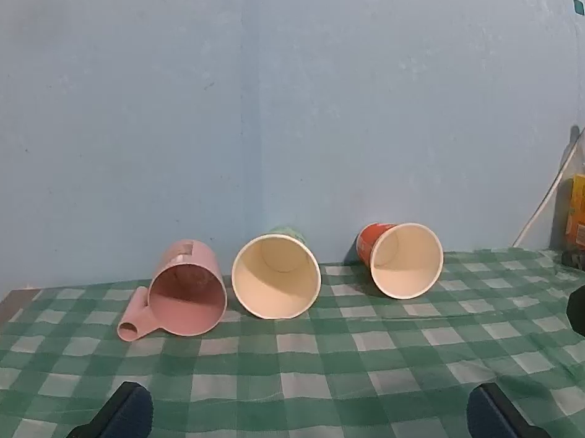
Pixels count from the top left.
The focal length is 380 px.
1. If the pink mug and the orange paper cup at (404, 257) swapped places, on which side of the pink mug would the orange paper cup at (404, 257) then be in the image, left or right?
left
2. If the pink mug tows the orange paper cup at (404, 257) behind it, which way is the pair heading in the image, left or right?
left
